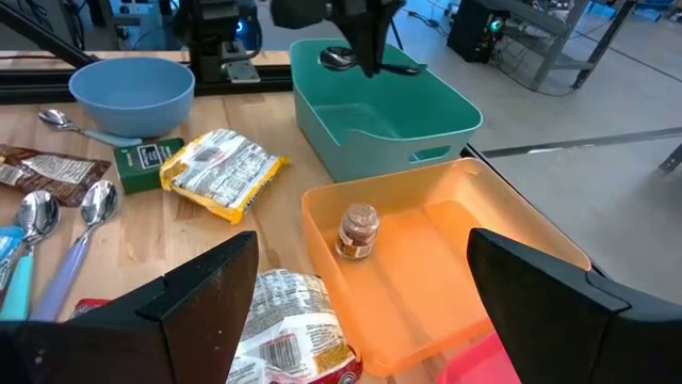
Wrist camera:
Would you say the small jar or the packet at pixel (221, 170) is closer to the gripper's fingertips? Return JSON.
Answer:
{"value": "small jar"}
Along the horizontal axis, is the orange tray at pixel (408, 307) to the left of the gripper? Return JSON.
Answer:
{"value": false}
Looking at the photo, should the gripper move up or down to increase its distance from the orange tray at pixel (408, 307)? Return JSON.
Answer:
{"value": "up"}
